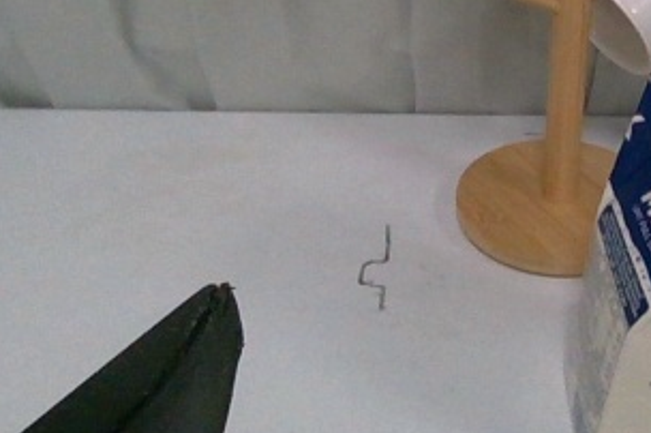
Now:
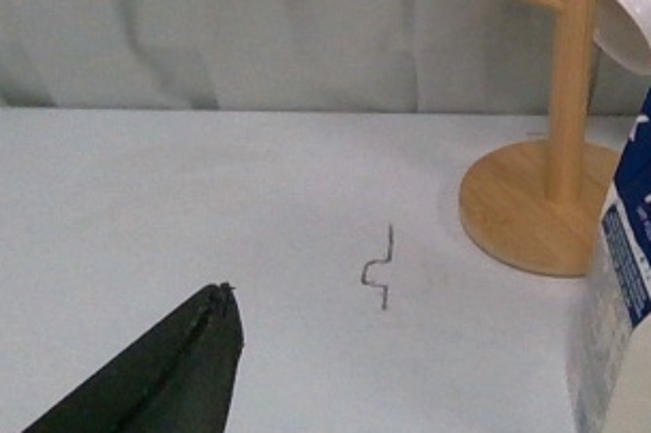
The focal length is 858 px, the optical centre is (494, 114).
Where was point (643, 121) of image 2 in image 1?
[639, 120]
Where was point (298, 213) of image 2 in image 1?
[296, 213]
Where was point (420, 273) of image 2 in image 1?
[418, 273]
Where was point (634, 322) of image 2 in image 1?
[630, 321]
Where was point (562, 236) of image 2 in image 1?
[559, 236]
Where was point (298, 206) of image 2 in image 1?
[296, 207]
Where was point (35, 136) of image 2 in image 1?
[32, 137]
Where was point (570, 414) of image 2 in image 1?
[567, 414]
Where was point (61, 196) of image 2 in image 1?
[58, 197]
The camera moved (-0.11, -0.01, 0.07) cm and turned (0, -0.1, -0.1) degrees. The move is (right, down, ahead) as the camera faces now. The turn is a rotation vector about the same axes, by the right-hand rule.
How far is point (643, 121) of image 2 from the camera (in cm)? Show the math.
Same point in image 1: (639, 120)
Lens distortion: small
Corrected for the turn = (639, 120) rotated by (0, 0.1, 0.1) degrees = (641, 120)
Disparity in x = 641 − 643 = -2 px, too small to triangulate
Depth ≈ 36.2 cm
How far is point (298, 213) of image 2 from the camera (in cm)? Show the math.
Same point in image 1: (296, 213)
Lens distortion: small
Corrected for the turn = (296, 213) rotated by (0, 0.1, 0.1) degrees = (297, 213)
Disparity in x = 297 − 298 = -1 px, too small to triangulate
Depth ≈ 52.8 cm
